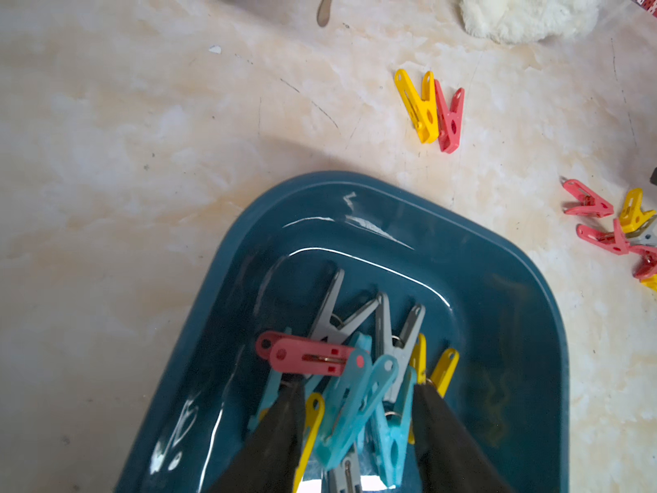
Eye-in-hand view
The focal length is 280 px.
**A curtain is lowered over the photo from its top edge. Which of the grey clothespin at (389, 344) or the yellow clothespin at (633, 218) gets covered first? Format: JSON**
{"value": "the yellow clothespin"}

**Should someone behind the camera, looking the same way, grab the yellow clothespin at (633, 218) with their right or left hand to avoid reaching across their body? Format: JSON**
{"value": "right"}

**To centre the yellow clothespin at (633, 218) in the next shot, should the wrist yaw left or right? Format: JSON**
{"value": "right"}

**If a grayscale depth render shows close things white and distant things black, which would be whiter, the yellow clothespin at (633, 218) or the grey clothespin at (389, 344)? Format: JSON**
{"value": "the grey clothespin"}

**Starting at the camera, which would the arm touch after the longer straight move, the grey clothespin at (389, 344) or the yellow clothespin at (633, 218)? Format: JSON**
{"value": "the yellow clothespin"}

